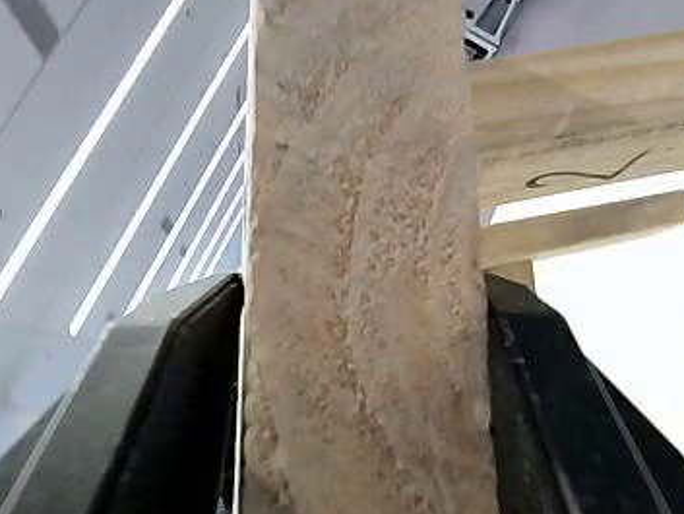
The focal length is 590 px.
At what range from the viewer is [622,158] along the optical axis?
0.13 m

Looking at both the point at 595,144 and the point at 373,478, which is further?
the point at 595,144

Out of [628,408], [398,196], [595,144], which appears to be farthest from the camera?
[595,144]

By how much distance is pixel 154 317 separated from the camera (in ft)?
0.25

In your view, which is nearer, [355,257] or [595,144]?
[355,257]

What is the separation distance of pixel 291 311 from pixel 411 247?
0.74 inches

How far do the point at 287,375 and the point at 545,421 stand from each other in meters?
0.03

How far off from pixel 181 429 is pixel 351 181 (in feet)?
0.13

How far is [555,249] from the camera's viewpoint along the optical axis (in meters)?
0.18

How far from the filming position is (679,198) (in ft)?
0.65

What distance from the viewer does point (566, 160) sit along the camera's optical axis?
0.415 ft

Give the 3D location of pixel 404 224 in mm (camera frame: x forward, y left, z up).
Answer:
(83, -9, 5)

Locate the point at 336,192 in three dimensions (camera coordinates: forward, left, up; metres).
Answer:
(0.084, 0.001, 0.009)

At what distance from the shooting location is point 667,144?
0.13m

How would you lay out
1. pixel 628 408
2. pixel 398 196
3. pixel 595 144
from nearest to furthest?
pixel 628 408, pixel 398 196, pixel 595 144

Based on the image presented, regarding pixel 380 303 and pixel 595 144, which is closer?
pixel 380 303

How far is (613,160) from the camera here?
0.434 feet

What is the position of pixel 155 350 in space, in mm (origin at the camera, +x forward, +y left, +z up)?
(70, 22, -11)

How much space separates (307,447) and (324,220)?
0.03m

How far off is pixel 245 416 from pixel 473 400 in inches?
1.14

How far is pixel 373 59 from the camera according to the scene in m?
0.09

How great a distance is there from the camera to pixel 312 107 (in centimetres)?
8.8
